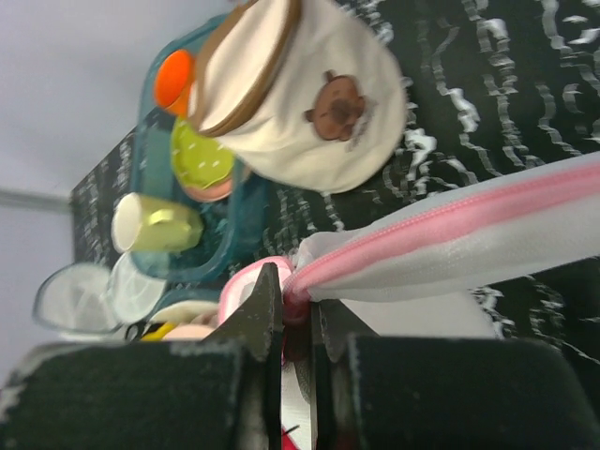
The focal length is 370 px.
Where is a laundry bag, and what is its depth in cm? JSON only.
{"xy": [292, 83], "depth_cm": 30.8}
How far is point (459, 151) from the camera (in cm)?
36.7
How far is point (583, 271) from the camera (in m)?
0.296
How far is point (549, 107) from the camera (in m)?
0.324
